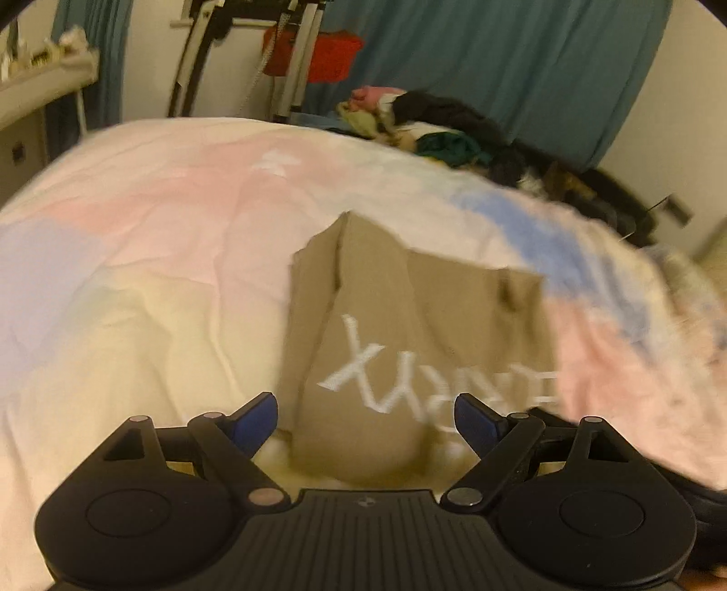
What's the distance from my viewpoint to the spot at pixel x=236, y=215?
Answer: 0.297 meters.
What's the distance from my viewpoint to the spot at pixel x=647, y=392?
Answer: 0.315 meters.
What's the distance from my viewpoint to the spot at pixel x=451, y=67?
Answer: 1.204 meters.
